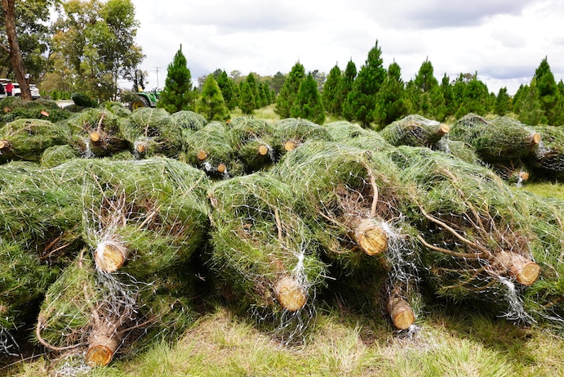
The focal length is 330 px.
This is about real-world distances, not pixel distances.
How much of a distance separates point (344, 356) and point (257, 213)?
1379mm

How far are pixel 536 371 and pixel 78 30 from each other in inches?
1188

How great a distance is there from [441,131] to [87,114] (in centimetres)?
656

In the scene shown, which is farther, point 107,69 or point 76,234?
point 107,69

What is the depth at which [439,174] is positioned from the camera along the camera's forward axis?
297 cm

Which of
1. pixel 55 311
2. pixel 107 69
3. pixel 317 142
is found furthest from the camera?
pixel 107 69

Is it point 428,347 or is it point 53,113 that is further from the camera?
point 53,113

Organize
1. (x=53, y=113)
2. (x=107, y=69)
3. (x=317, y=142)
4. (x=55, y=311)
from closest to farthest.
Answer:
(x=55, y=311), (x=317, y=142), (x=53, y=113), (x=107, y=69)

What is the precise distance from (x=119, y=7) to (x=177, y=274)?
2481cm

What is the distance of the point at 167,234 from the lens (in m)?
2.72

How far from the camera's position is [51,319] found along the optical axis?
246cm

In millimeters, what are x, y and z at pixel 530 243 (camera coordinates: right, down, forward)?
(2019, 445, 2648)

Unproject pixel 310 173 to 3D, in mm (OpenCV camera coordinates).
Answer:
(267, -135, 3083)

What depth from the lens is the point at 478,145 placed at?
679 cm

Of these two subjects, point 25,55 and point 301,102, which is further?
point 25,55

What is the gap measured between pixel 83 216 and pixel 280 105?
50.8ft

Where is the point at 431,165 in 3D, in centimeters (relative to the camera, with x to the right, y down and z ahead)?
(140, -21, 309)

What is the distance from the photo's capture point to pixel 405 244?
2666mm

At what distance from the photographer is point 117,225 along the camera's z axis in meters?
2.55

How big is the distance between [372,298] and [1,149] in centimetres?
585

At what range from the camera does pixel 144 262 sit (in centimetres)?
250

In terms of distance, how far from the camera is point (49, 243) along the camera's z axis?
285cm

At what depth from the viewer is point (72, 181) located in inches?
135
